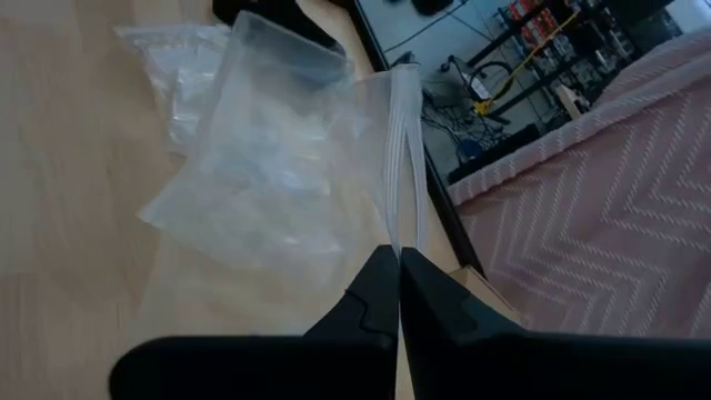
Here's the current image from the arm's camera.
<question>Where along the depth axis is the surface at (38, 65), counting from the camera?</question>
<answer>24.8 cm</answer>
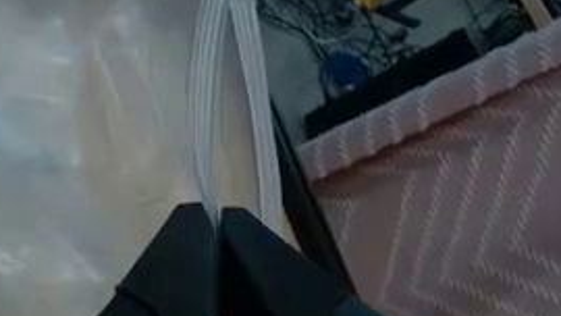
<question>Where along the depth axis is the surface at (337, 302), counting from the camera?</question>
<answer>7.5 cm</answer>
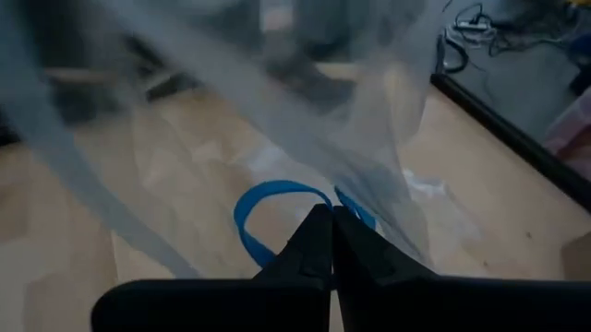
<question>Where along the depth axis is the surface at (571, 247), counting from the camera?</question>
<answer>31.8 cm</answer>
